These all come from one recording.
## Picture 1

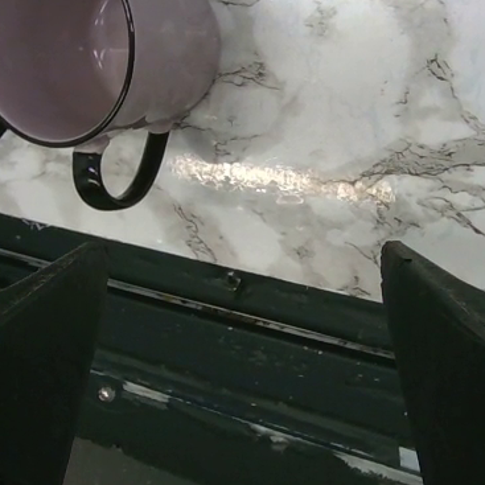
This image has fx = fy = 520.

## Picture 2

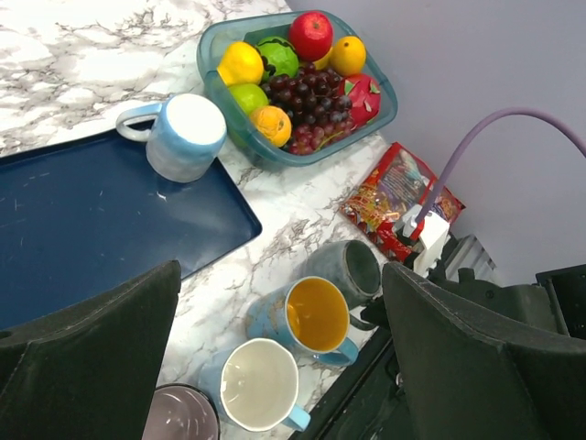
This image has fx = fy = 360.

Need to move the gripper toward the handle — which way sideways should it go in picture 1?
left
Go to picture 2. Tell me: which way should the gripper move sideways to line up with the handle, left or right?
left
